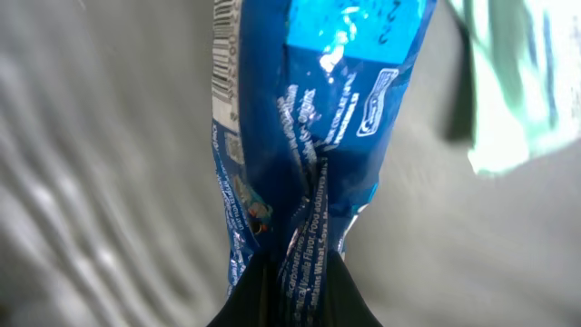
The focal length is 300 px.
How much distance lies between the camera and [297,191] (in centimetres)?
7.4

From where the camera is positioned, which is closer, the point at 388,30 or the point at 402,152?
the point at 388,30

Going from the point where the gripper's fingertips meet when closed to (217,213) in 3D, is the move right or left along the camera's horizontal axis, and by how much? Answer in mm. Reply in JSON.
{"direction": "left", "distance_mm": 25}

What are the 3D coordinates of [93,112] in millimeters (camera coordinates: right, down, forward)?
(-63, -17, 93)

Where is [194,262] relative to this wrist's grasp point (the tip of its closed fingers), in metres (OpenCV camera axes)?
(-0.035, 0.003, 0.014)

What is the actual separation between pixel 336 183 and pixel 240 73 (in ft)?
0.118

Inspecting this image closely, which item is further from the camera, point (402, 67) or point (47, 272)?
point (47, 272)

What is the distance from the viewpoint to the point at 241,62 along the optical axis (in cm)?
6.7

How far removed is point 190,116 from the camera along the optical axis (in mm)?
93

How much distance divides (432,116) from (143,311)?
129 millimetres

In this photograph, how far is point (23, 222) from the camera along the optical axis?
10.2 centimetres

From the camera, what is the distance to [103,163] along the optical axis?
0.098 meters

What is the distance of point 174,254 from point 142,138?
0.044 metres

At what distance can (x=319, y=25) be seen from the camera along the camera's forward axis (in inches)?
2.41

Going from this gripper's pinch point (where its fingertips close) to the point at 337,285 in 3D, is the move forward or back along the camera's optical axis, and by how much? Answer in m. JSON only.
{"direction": "back", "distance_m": 0.031}

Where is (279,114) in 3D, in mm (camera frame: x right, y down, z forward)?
(-3, -11, 68)

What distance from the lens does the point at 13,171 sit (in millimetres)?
97

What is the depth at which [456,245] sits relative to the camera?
0.353 ft

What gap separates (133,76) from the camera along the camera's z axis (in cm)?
8.9

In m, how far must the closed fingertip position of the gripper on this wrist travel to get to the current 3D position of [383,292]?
0.044

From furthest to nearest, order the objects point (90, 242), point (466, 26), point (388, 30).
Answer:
1. point (90, 242)
2. point (466, 26)
3. point (388, 30)

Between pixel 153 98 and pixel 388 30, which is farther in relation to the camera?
pixel 153 98

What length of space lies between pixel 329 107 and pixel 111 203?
84mm

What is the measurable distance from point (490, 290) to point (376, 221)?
5.6 centimetres

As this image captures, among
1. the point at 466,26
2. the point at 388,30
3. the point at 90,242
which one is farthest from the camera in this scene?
the point at 90,242

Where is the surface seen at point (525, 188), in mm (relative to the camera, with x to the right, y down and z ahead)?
(81, 8, 101)

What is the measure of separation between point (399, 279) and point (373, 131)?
0.068 metres
